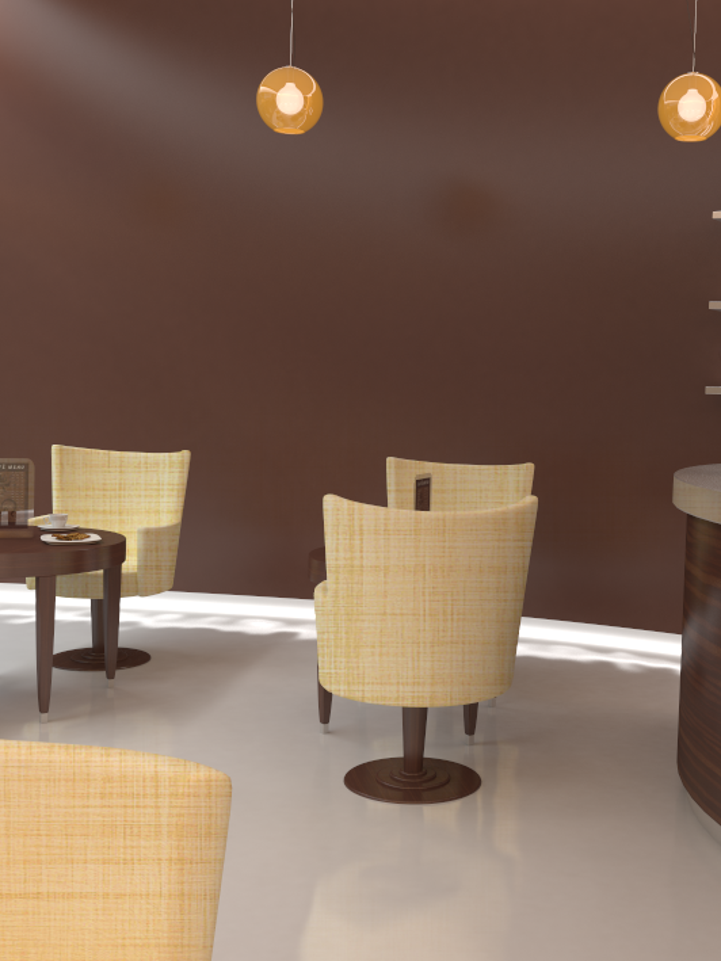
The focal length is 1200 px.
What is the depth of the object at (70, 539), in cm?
498.7
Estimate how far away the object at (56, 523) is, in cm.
534.0
